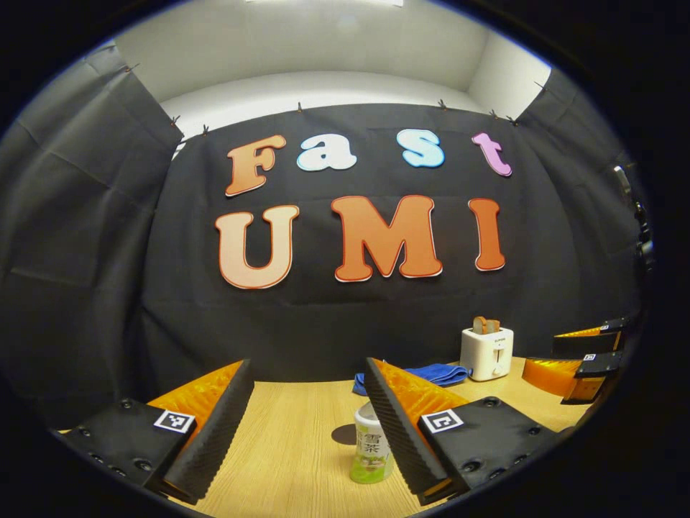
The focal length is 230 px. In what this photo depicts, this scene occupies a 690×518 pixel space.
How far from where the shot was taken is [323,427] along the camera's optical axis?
0.339 m

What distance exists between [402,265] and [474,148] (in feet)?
2.351

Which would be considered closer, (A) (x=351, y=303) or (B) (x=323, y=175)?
(A) (x=351, y=303)

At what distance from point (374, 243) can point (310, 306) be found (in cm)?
29.0

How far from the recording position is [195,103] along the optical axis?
97.5 cm

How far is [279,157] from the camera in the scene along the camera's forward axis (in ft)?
2.700

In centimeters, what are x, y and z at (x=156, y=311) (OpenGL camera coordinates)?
(-64.0, -20.6, -57.4)

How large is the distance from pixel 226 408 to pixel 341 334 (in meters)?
0.598

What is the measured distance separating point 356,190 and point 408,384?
0.737m

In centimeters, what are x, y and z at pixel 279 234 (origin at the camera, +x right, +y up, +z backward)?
(-20.9, 9.2, -71.0)

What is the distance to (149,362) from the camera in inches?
19.47

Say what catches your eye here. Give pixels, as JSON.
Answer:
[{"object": "wooden table", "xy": [286, 460]}, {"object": "water bottle", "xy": [371, 447]}]

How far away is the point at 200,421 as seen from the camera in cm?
5.8

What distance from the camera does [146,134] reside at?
0.605 m

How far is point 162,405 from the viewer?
60 millimetres

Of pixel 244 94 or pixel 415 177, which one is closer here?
pixel 415 177

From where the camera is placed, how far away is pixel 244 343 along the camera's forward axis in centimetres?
62.2

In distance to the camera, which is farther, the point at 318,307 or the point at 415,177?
the point at 415,177
